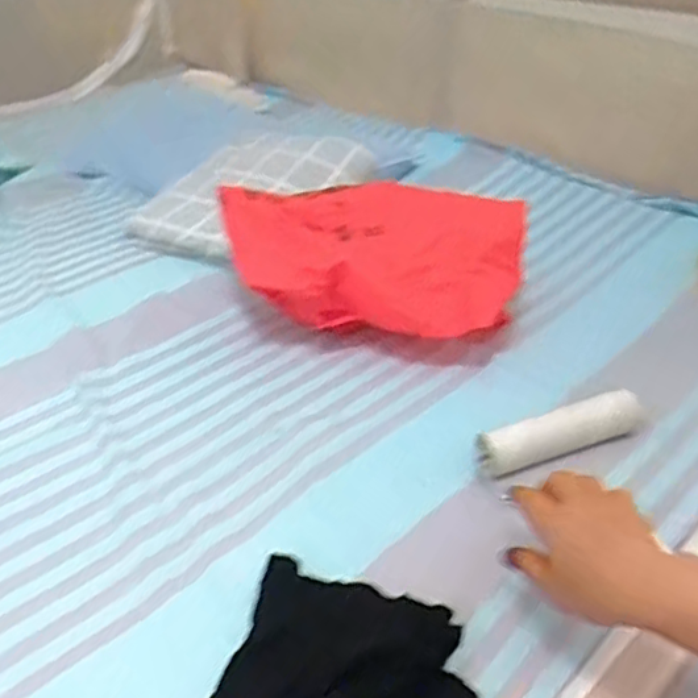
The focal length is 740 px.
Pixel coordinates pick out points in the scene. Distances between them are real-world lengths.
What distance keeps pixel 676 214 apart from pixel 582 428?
0.57m

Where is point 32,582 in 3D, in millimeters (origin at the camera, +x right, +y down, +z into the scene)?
(-261, 193, 613)

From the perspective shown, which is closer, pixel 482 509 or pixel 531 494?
pixel 531 494

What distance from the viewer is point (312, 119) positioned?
4.365ft

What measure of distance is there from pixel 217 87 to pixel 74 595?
1.31 m

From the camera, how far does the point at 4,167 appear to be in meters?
1.30

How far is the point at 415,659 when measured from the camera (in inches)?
20.38

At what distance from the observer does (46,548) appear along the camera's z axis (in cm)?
63.7

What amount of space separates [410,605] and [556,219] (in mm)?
891

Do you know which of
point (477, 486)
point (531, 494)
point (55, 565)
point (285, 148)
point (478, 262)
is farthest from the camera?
point (285, 148)

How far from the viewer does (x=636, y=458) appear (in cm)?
68.1

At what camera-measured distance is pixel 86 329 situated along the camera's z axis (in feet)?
2.97

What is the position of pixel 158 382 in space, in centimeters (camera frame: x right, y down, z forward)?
(-20.6, 3.6, 80.5)

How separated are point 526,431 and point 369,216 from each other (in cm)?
32.7

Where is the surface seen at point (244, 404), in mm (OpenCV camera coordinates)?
(-107, 57, 762)

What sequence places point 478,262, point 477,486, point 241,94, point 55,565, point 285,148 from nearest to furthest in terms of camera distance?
1. point 55,565
2. point 477,486
3. point 478,262
4. point 285,148
5. point 241,94

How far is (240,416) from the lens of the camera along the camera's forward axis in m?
0.75

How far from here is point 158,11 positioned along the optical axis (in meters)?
1.91

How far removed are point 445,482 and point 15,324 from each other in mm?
614

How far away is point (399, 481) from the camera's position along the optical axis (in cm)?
68.6

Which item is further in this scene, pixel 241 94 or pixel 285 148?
pixel 241 94

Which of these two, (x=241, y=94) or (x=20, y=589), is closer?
(x=20, y=589)

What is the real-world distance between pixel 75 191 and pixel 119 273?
32.4 cm
